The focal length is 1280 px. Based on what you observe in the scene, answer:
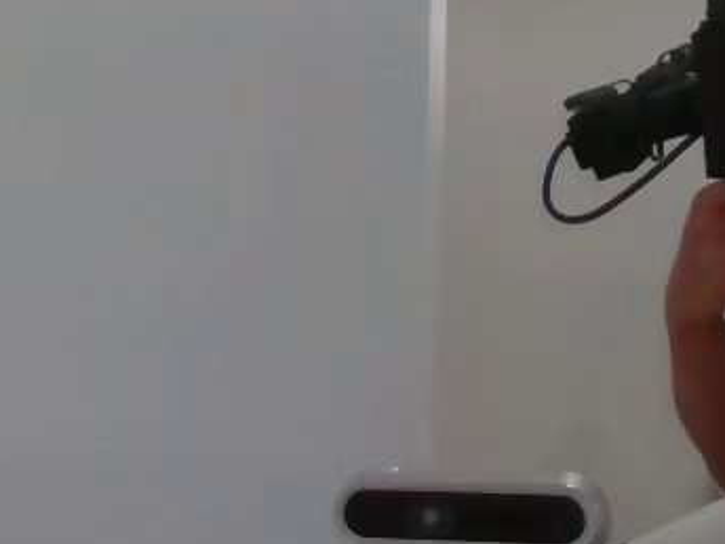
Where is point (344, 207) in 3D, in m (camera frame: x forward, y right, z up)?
(0.844, -0.012, 0.042)

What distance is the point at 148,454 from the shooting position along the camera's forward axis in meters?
0.82

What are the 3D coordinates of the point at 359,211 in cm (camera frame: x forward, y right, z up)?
(84.3, -0.2, 3.9)

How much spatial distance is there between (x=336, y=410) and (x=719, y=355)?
1.024ft

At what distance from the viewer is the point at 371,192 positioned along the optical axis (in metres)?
0.84

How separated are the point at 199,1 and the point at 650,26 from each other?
1.08 m

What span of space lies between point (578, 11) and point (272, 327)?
3.732ft

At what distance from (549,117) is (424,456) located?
1.07 metres

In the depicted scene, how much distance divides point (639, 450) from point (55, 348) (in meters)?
1.04

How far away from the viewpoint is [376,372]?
82.2 centimetres

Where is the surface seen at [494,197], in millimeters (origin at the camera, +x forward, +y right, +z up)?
(1790, 183, 104)

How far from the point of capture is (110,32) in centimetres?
88.3

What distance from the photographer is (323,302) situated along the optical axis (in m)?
0.83

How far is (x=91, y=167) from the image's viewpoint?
0.86m

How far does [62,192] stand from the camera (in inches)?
34.03

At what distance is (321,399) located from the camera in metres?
0.82

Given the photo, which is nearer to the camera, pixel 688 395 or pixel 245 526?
pixel 245 526

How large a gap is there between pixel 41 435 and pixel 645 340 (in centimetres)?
106.6

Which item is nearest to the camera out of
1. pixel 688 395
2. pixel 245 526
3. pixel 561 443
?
pixel 245 526

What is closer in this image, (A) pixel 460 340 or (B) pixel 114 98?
(B) pixel 114 98

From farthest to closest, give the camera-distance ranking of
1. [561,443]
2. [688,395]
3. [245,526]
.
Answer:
[561,443] > [688,395] > [245,526]

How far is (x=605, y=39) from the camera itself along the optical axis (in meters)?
1.82

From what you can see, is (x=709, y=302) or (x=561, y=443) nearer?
(x=709, y=302)
